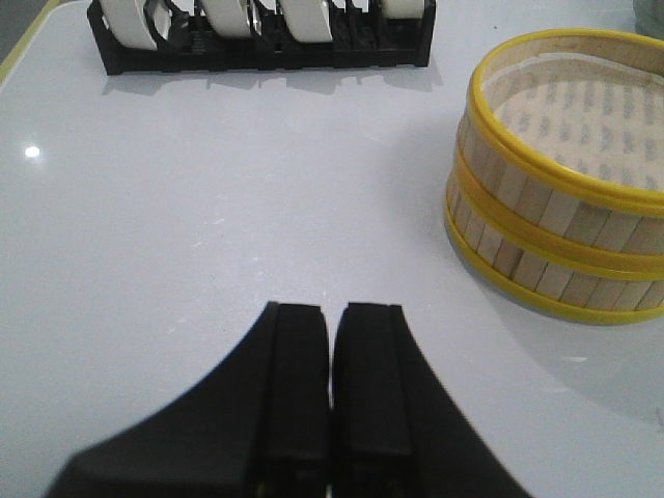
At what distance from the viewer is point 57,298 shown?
1.333ft

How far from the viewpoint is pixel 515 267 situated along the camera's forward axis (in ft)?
1.279

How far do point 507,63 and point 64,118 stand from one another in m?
0.469

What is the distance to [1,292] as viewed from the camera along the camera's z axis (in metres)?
0.410

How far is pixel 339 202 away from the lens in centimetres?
48.3

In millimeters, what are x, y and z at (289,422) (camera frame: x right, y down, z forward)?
(-6, 29, 76)

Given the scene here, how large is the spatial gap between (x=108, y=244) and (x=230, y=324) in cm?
14.2

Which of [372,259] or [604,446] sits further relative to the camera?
[372,259]

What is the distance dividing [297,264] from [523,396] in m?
0.199

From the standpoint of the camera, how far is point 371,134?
1.829ft

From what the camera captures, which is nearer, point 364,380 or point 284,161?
point 364,380

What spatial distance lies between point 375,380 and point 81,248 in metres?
0.421

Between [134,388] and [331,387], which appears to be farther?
[134,388]

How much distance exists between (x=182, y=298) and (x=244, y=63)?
0.347 metres

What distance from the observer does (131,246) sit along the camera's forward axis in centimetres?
44.3

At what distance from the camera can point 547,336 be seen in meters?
0.385

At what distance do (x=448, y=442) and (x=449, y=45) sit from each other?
69.2 centimetres

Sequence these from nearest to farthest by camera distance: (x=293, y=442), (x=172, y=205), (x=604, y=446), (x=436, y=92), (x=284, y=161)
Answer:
(x=293, y=442) < (x=604, y=446) < (x=172, y=205) < (x=284, y=161) < (x=436, y=92)

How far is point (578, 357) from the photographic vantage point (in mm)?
374

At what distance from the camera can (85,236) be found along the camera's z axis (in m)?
0.452

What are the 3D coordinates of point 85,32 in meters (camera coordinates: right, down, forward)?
(-0.342, -0.267, 0.709)

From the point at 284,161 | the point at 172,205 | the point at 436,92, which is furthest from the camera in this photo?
the point at 436,92

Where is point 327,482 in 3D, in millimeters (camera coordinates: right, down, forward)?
(-1, 37, 74)
